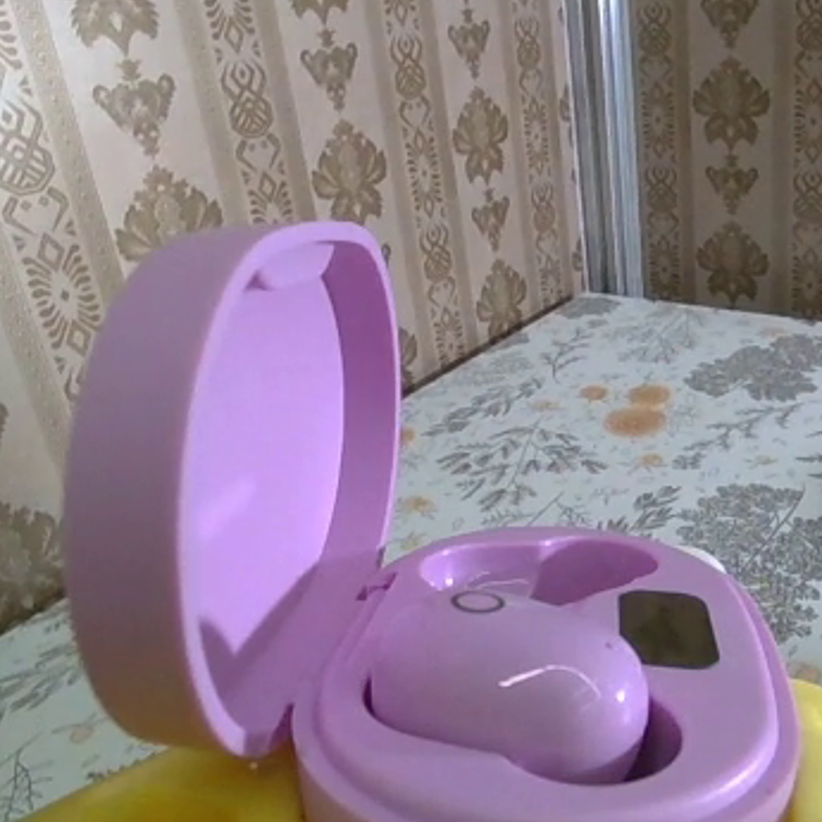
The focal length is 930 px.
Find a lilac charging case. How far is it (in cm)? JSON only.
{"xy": [234, 594], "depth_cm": 8.1}
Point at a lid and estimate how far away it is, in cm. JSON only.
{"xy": [229, 480], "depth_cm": 8.3}
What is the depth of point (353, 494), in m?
0.107
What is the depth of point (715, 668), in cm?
7.5
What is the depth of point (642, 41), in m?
0.789
